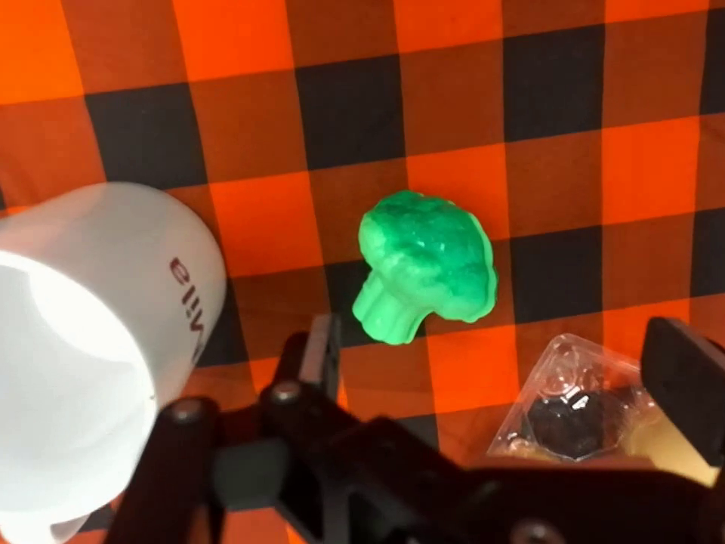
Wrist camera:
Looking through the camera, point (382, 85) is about 21.6 centimeters away.
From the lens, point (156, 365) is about 15.4 centimeters away.
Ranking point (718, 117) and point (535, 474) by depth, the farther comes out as point (718, 117).
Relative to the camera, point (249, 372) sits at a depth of 25.3 centimeters.
